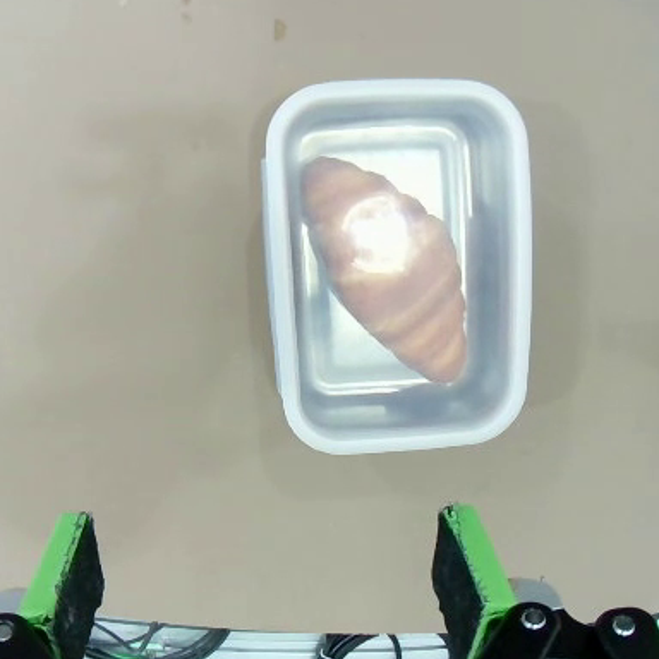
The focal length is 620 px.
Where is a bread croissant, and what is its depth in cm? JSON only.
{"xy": [386, 251], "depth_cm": 31.0}
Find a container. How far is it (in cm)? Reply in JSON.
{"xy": [443, 139], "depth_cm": 33.5}
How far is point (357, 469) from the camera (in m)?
0.395
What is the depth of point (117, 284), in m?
0.370
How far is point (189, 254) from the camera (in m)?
0.363
